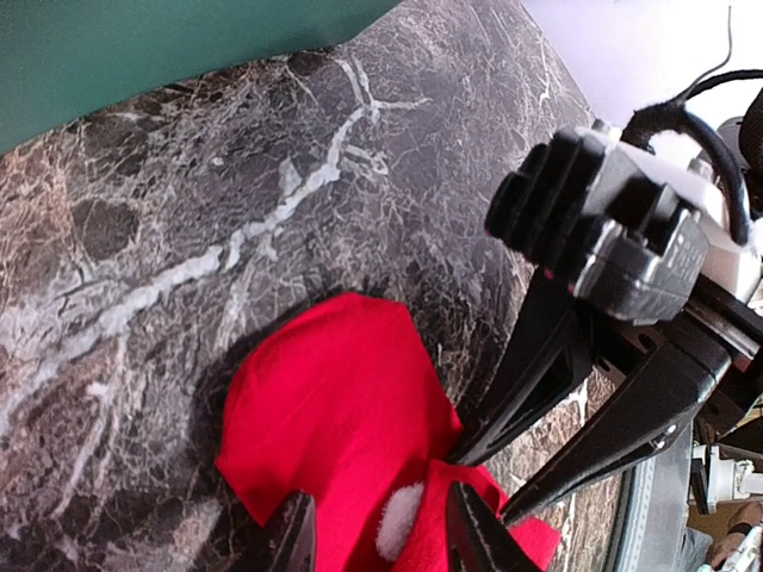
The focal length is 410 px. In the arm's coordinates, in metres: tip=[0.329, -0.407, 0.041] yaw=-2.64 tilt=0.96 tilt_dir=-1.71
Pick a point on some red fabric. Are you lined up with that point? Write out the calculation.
Red fabric: pixel (340, 416)
Going straight down, the gripper lands at: (331, 489)
Gap right in the picture ~ 0.003 m
Gap up in the picture ~ 0.021 m
Picture right, in the arm's axes = (cos(yaw), sin(yaw)) = (cos(-2.64), sin(-2.64)) = (-0.877, -0.481)
Picture up, in the arm's axes = (-sin(yaw), cos(yaw)) = (0.481, -0.877)
Move = gap right * picture right + gap up * picture up = 0.003 * (-0.877, -0.481) + 0.021 * (0.481, -0.877) = (0.007, -0.020) m
New position = tip + move = (0.329, -0.407) + (0.007, -0.020) = (0.336, -0.427) m
Distance to move = sqrt(0.007**2 + (-0.020)**2) = 0.021 m
Lined up (within 0.02 m)? 0.021 >= 0.02, so no
